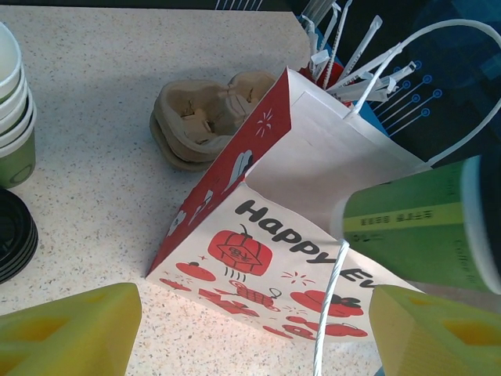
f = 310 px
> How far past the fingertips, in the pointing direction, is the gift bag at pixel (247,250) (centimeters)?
9.5 centimeters
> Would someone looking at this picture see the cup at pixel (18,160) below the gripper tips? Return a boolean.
False
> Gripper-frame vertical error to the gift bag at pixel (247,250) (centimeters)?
Down: 5.7 centimeters
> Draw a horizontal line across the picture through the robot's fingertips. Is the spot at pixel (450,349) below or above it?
Below
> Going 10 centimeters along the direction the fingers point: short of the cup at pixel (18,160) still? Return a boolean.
True
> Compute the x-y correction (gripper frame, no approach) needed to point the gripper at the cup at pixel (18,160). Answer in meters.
Left: 0.225 meters and down: 0.034 meters
